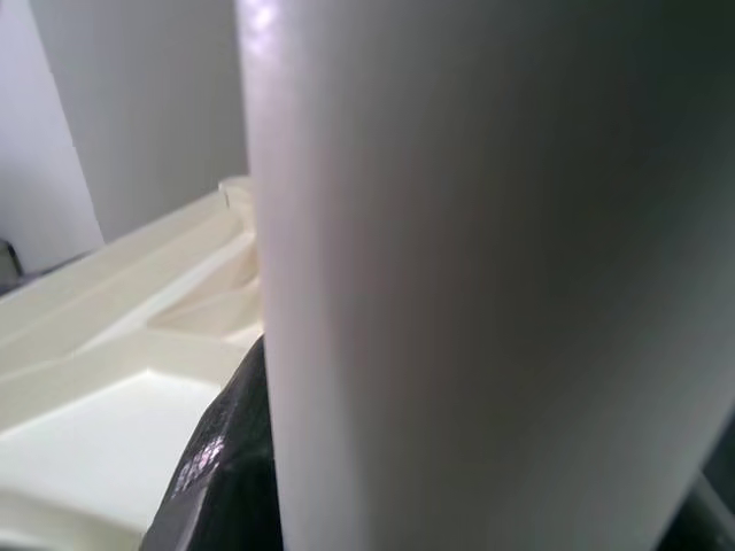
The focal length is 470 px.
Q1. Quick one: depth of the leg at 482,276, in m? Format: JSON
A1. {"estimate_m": 0.064}

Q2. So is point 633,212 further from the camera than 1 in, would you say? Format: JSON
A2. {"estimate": true}

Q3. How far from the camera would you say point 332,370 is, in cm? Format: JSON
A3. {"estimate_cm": 7.4}

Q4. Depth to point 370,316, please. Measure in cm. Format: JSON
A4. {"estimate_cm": 6.9}

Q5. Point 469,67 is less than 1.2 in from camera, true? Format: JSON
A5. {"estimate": false}

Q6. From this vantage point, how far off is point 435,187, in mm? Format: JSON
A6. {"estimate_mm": 61}

